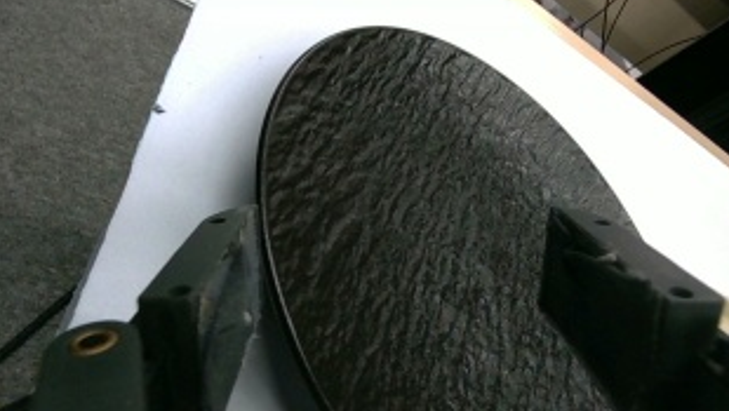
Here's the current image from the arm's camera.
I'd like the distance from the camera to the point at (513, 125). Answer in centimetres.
Estimated at 24cm.

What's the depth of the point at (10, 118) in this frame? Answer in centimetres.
Close to 69cm.

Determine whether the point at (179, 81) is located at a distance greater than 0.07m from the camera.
Yep.

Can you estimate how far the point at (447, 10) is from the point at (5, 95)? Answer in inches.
They're about 27in apart.

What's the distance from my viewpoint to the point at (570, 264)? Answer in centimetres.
It's roughly 9cm from the lens.

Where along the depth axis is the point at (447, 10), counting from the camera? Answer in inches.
12in from the camera.

